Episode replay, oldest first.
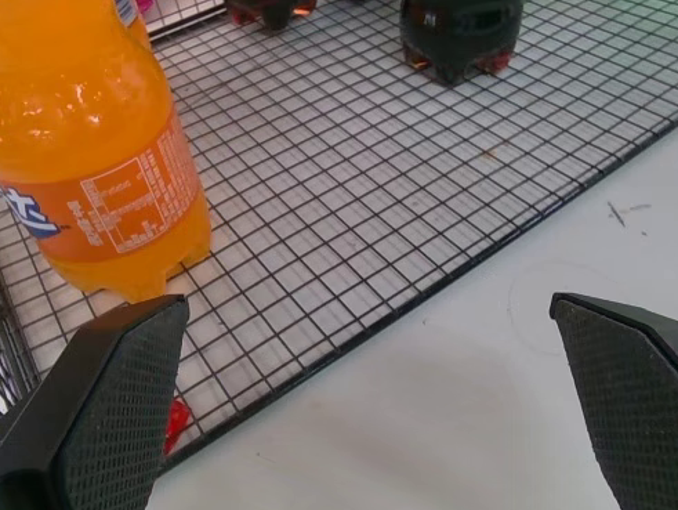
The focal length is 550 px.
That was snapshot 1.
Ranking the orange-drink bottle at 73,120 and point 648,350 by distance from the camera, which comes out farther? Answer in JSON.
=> {"value": "orange-drink bottle at 73,120"}
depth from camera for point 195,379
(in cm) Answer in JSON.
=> {"value_cm": 18.4}
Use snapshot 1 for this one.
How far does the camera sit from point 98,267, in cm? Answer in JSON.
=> {"value_cm": 19.0}
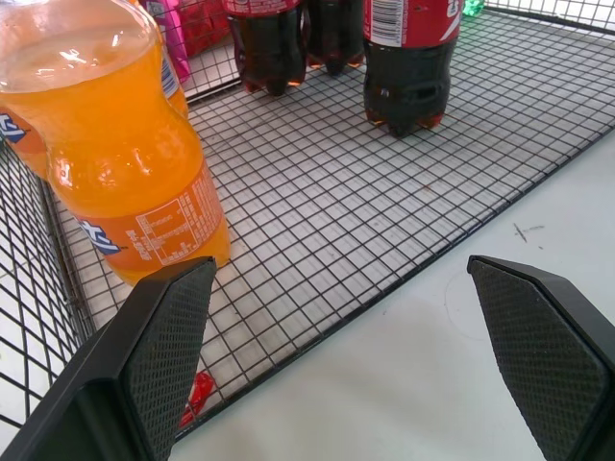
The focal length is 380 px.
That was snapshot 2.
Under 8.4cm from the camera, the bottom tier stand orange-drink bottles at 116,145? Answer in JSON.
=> {"value": false}
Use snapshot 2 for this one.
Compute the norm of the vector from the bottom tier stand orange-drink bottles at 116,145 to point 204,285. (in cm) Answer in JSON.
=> {"value_cm": 7.9}
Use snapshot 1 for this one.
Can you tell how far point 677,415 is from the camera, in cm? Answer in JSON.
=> {"value_cm": 7.0}
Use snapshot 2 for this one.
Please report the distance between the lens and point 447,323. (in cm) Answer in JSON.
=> {"value_cm": 17.6}
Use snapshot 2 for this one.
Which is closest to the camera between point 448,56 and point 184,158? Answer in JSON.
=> {"value": "point 184,158"}
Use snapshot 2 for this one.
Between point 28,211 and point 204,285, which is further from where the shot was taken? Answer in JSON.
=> {"value": "point 28,211"}
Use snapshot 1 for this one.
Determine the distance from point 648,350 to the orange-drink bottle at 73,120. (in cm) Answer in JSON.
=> {"value_cm": 15.1}
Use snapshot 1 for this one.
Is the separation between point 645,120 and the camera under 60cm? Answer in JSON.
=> {"value": true}
